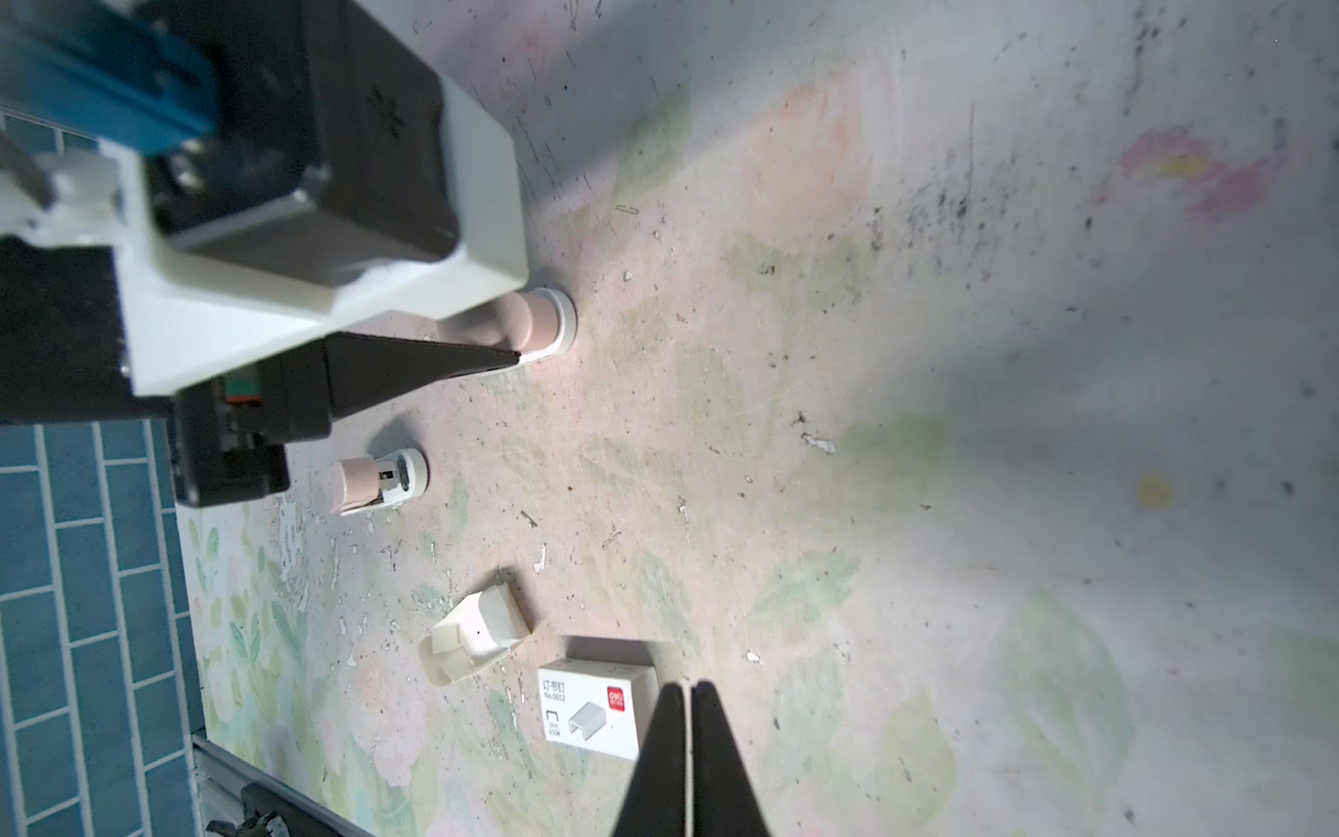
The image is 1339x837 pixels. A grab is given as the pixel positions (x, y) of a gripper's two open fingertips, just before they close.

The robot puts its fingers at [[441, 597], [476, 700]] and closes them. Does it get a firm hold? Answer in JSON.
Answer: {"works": true}

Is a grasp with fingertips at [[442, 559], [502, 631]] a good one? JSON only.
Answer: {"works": false, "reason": "finger_hits_object"}

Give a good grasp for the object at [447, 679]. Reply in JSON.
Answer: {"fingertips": [[463, 583], [505, 684]]}

